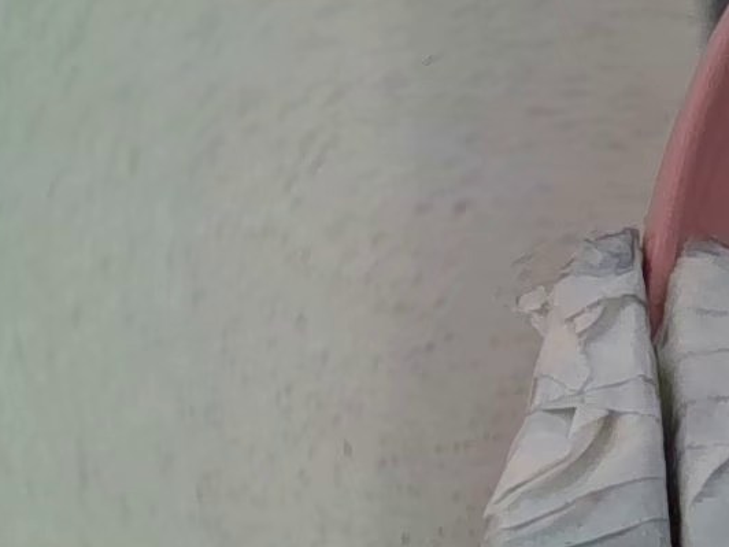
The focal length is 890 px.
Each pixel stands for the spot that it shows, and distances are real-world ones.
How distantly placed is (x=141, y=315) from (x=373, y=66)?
0.395ft

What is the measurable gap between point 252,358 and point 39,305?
0.259 ft

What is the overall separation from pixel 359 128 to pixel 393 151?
14 mm

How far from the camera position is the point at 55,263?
339mm

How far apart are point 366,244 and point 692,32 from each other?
5.11 inches

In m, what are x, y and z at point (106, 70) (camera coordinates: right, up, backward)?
(-0.085, 0.069, -0.326)

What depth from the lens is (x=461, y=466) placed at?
1.015ft

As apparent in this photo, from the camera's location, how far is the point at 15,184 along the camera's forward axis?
339 mm

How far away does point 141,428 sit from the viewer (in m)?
0.338

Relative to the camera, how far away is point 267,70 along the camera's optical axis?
1.023 ft

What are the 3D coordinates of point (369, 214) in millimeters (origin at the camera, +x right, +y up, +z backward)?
(3, 20, -308)

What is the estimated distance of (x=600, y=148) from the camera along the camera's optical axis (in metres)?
0.285

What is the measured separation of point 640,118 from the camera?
281 mm

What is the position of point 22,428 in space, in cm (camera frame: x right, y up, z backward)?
(-12.0, -5.7, -34.9)

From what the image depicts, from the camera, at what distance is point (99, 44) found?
0.326m

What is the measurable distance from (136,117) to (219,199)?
0.039 metres

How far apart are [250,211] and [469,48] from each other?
94 mm

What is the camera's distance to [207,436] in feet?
1.090
